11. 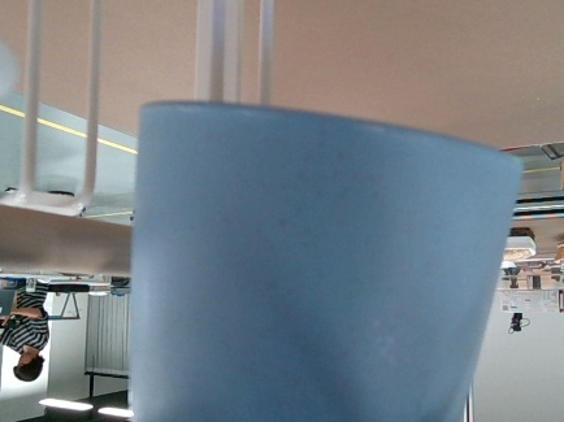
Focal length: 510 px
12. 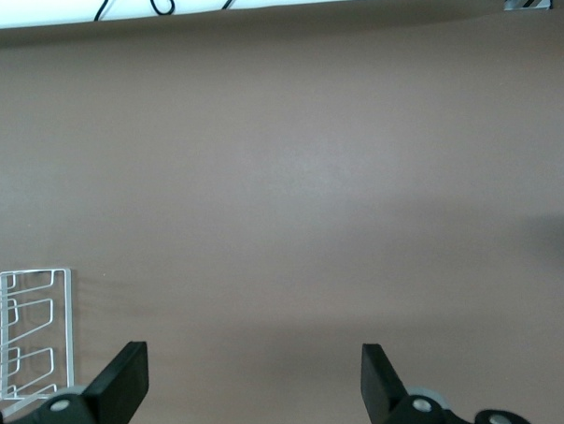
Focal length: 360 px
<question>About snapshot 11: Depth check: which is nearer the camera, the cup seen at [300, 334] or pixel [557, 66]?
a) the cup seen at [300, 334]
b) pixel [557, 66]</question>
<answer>a) the cup seen at [300, 334]</answer>
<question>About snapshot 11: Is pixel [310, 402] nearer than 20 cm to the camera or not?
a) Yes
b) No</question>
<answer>a) Yes</answer>
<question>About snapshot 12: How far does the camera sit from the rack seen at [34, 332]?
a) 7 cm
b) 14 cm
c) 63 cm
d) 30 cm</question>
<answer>c) 63 cm</answer>
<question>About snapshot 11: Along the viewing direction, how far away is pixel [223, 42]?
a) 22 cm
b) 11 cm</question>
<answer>b) 11 cm</answer>
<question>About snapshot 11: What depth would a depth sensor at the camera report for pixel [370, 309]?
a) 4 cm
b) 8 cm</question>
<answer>b) 8 cm</answer>
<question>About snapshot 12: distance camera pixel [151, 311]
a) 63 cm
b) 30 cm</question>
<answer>a) 63 cm</answer>
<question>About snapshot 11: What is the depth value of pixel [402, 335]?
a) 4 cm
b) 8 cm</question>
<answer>b) 8 cm</answer>
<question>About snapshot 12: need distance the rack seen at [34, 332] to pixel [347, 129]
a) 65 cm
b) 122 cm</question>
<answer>a) 65 cm</answer>
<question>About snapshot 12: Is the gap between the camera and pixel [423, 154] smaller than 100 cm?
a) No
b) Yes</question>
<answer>b) Yes</answer>
